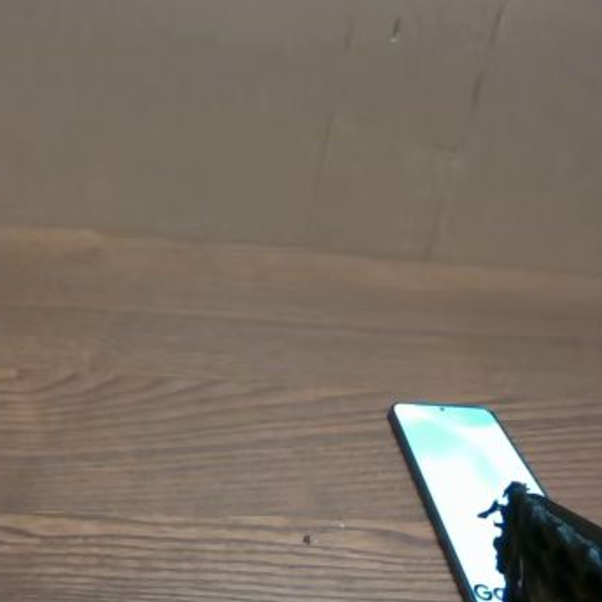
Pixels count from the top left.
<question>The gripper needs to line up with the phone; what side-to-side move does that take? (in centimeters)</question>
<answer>right 14.3</answer>
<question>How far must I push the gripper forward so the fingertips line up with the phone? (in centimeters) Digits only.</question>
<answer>22.2</answer>
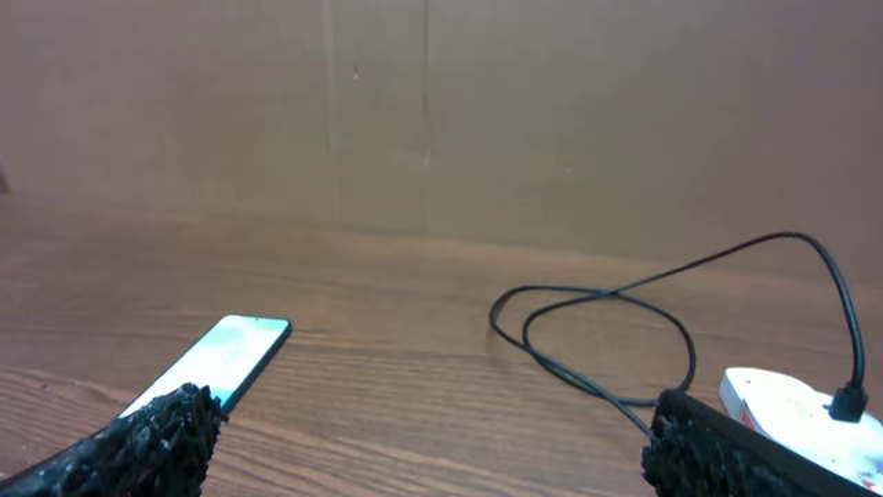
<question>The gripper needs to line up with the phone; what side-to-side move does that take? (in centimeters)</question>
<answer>left 18.6</answer>
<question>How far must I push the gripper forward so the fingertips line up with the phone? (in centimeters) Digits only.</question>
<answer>23.2</answer>
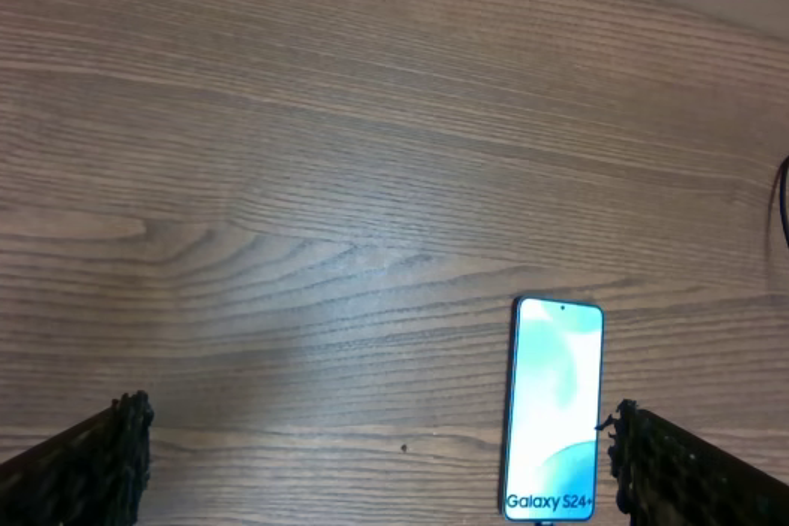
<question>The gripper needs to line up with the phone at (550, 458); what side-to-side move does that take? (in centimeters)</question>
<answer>right 11.8</answer>
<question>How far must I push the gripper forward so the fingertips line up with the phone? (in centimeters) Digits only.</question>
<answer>17.9</answer>
